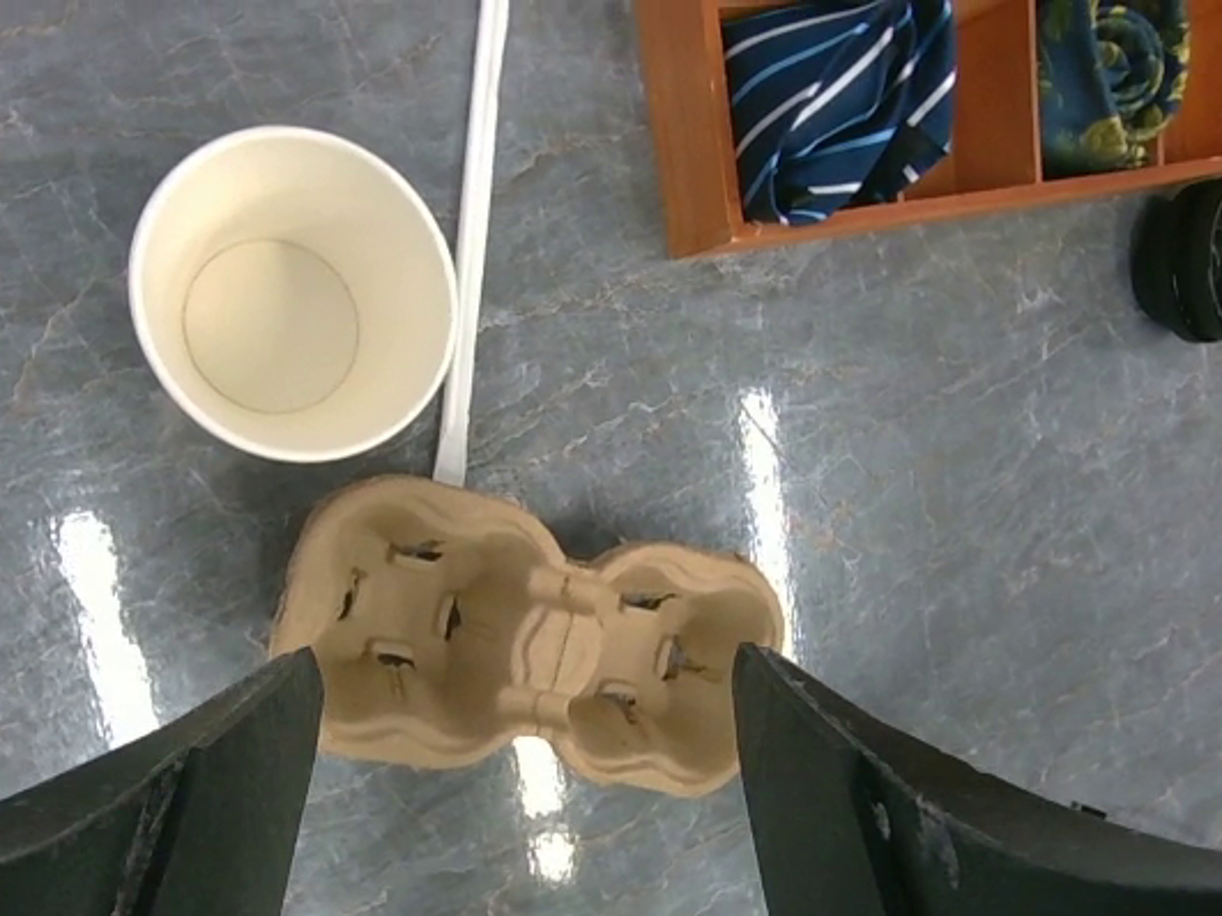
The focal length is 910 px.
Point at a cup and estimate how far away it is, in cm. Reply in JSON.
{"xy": [293, 265], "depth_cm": 32.6}
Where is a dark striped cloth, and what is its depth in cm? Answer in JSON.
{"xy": [838, 86], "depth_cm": 33.9}
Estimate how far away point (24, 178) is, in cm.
30.6
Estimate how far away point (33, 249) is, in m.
0.310
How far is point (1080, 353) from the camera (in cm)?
50.7
